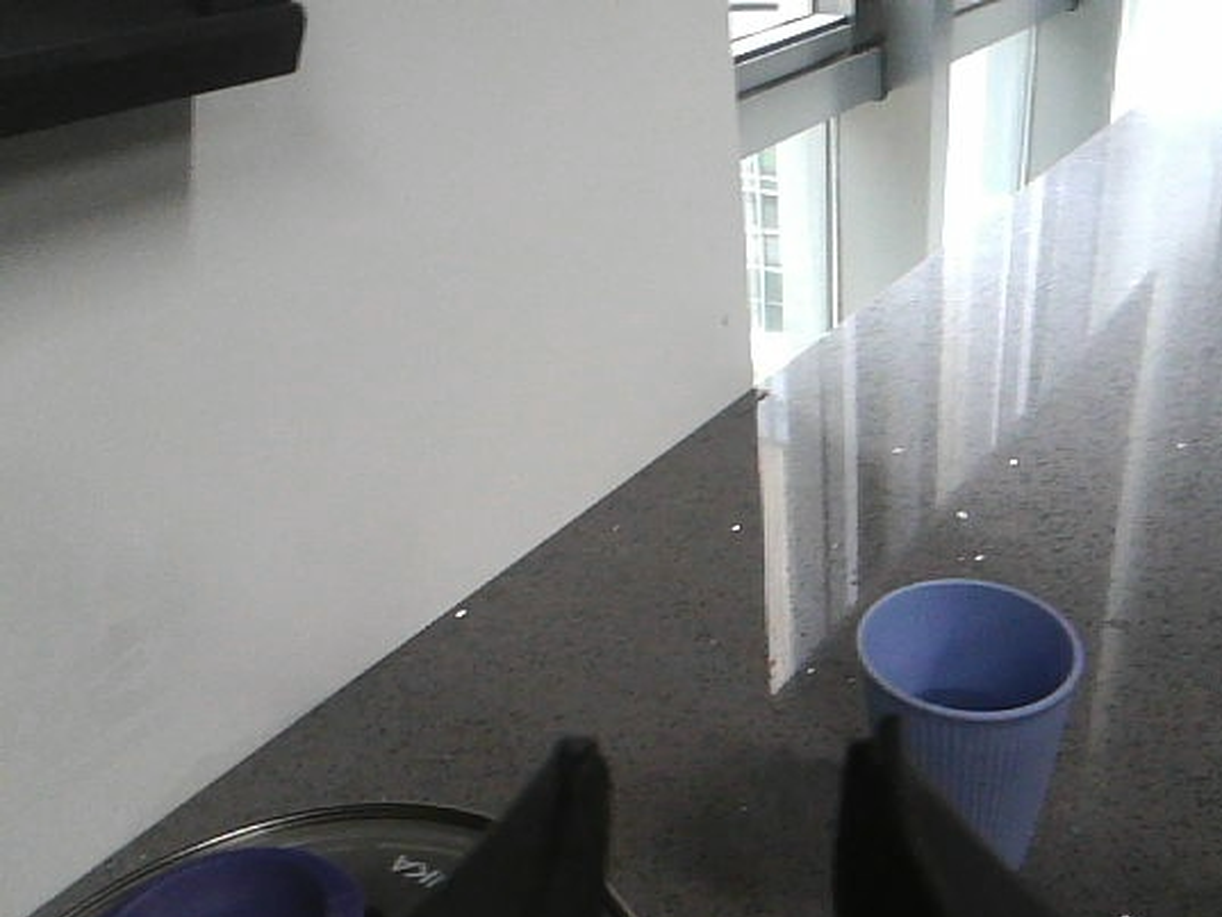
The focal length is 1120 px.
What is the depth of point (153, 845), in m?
0.496
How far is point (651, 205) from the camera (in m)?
0.692
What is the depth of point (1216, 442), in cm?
75.4
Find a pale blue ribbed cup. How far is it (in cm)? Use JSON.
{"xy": [968, 661], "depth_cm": 45.8}
